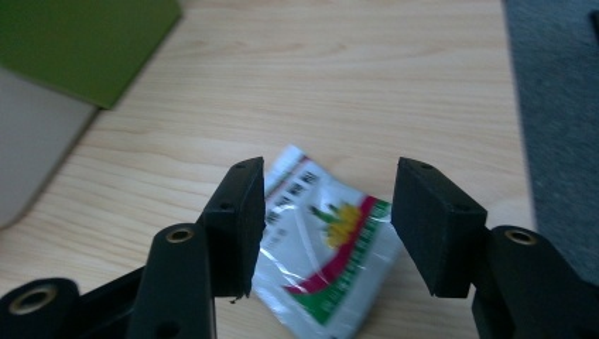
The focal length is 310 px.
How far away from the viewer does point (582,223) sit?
Approx. 0.677 meters
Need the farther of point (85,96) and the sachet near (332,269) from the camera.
Point (85,96)
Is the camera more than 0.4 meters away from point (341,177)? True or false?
False
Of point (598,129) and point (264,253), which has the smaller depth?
Point (264,253)
